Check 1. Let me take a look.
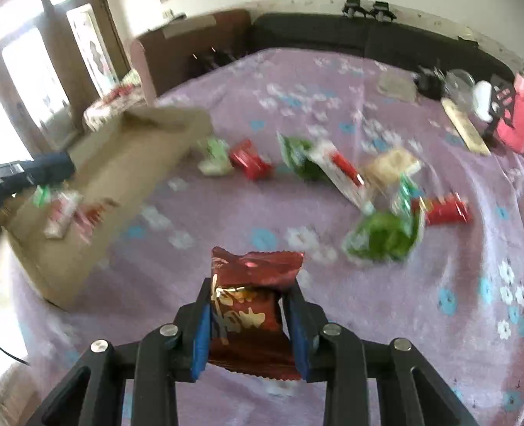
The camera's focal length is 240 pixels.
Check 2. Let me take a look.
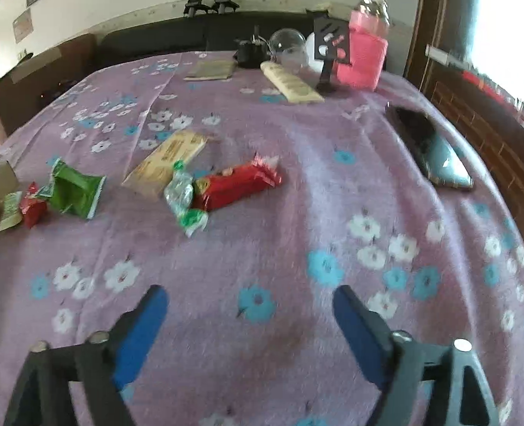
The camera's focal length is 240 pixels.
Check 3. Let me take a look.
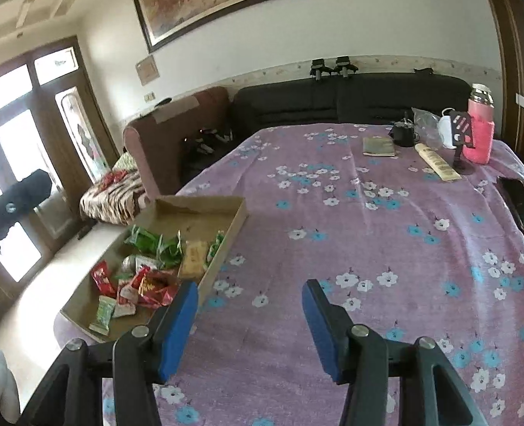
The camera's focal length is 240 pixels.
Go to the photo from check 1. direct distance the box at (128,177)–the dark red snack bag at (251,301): 10 inches
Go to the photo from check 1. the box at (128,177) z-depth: 11 inches
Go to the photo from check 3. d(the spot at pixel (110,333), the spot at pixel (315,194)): 16 inches
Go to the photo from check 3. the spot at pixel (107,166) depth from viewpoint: 112 inches
